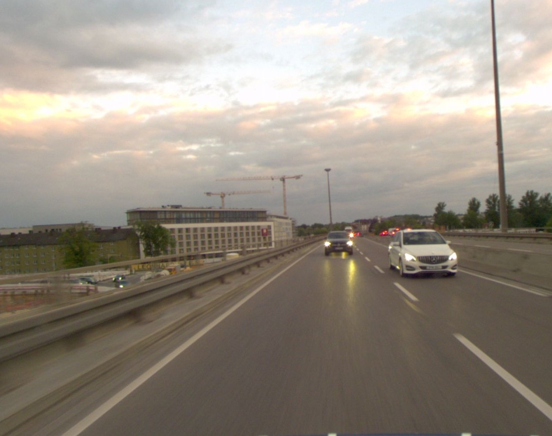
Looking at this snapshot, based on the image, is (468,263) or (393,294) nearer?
(393,294)

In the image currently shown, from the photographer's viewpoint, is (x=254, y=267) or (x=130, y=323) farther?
(x=254, y=267)

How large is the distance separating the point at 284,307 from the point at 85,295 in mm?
81973

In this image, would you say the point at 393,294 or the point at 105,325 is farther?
the point at 393,294

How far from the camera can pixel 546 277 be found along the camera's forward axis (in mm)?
9703

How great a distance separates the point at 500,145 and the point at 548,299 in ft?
146

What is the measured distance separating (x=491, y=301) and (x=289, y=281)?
6.74 metres

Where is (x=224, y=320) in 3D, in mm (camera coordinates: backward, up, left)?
(-7858, -1999, 939)

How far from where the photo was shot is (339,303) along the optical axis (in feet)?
28.9

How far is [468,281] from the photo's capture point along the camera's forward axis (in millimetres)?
11291

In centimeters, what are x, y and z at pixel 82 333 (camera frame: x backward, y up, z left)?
(-507, -139, 225)

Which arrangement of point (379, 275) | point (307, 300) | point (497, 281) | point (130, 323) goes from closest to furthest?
point (130, 323)
point (307, 300)
point (497, 281)
point (379, 275)

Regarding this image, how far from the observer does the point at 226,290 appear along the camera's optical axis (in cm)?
1076

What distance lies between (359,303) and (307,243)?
2850 centimetres

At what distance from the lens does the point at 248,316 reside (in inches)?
321

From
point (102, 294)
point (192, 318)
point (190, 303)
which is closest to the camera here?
point (192, 318)

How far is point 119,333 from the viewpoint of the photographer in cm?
625

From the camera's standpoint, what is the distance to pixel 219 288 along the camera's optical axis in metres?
11.1

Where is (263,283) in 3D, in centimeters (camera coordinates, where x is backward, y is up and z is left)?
(-1339, -218, 33)

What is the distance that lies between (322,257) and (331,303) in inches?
619

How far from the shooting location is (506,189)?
4525cm

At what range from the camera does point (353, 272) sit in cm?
1542

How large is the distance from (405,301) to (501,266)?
637 centimetres
